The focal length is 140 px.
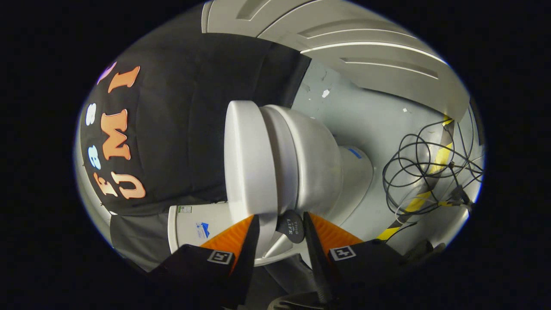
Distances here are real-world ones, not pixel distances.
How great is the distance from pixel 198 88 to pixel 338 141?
3.282 feet

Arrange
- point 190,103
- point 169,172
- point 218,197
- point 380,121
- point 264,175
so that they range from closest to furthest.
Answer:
1. point 264,175
2. point 380,121
3. point 190,103
4. point 169,172
5. point 218,197

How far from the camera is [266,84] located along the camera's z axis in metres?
0.99

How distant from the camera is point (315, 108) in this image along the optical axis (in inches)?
36.13

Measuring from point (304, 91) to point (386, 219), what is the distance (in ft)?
3.89

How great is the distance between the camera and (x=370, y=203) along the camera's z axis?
1.654 ft

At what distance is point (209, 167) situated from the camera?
1153mm

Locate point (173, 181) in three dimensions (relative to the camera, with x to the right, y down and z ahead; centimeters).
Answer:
(-97.2, 25.5, 97.0)

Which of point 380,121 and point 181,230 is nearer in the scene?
point 181,230

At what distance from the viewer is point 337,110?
74.3 cm

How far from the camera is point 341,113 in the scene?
2.351 feet

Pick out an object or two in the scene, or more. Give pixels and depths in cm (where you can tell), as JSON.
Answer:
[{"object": "white tank", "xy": [194, 228], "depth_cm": 42.0}, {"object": "bowl", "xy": [314, 159]}, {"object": "white panelled door", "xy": [365, 47]}]

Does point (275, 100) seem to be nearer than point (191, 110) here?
No

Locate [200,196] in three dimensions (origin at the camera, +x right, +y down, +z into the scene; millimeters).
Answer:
(-837, 472, 1240)

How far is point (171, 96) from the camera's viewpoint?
24.62 inches

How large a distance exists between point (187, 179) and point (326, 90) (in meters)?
1.43

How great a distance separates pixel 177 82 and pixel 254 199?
1015 mm

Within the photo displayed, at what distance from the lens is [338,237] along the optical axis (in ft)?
0.27
